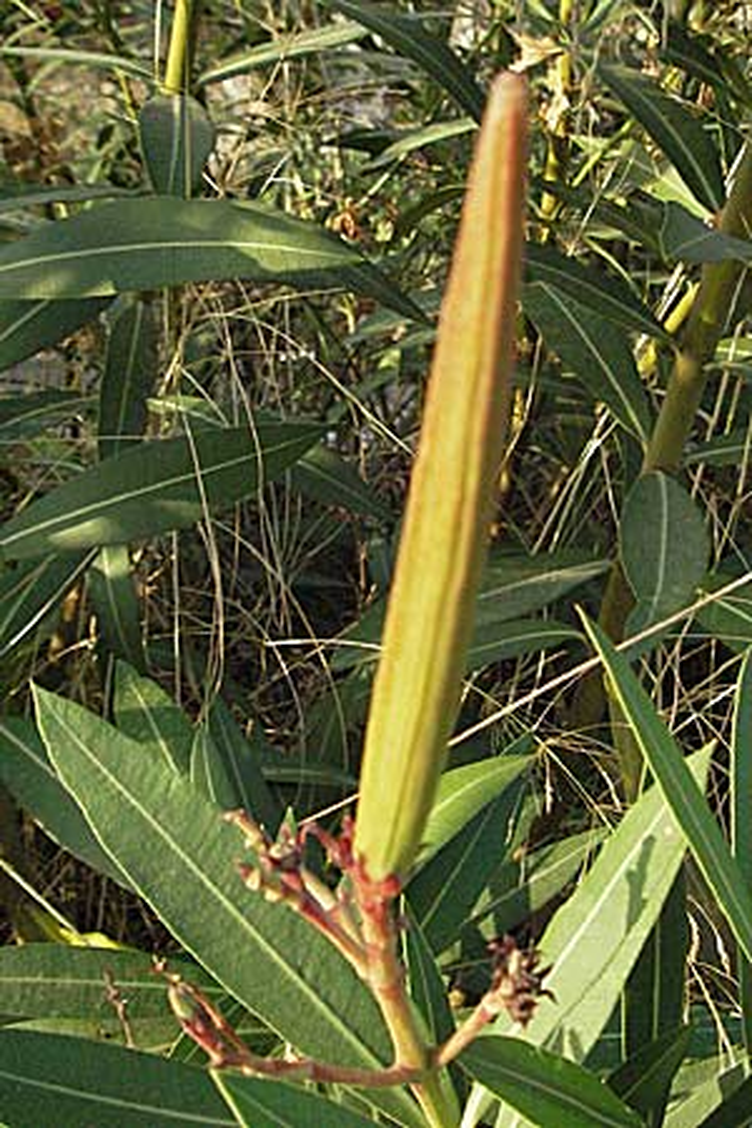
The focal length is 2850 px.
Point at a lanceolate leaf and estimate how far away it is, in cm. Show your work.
Pixel: (284, 51)
Opposite edges: (196, 81), (364, 28)
Size in the image = sqrt((364 - 196)^2 + (81 - 28)^2) = 176 px
True size: about 4.5 cm
Distance = focal length * true size / size in the image = 2850 * 4.5 / 176 = 72.9 cm
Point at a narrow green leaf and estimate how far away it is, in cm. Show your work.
Pixel: (607, 923)
Opposite edges: (550, 1046), (698, 753)
Size in the image = sqrt((698 - 550)^2 + (1046 - 753)^2) = 328 px
True size: about 5.4 cm
Distance = focal length * true size / size in the image = 2850 * 5.4 / 328 = 46.9 cm
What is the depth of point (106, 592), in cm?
67.5
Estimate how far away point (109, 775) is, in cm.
48.4
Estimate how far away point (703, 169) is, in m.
0.680
